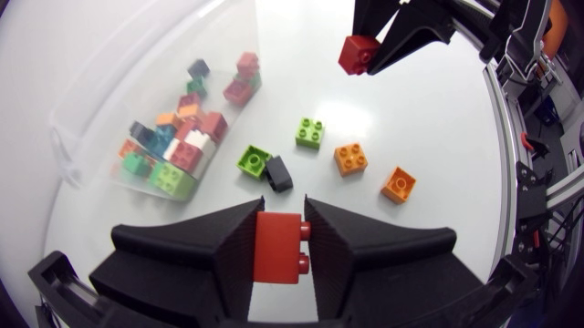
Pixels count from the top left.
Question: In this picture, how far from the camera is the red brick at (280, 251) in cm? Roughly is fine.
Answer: roughly 8 centimeters

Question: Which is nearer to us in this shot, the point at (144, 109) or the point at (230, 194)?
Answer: the point at (144, 109)

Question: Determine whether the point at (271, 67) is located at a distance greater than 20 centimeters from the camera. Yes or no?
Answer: yes

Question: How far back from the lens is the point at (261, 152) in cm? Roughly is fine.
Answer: roughly 24 centimeters

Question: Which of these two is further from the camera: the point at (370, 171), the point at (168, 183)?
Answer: the point at (370, 171)

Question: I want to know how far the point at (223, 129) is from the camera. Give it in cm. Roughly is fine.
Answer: roughly 27 centimeters

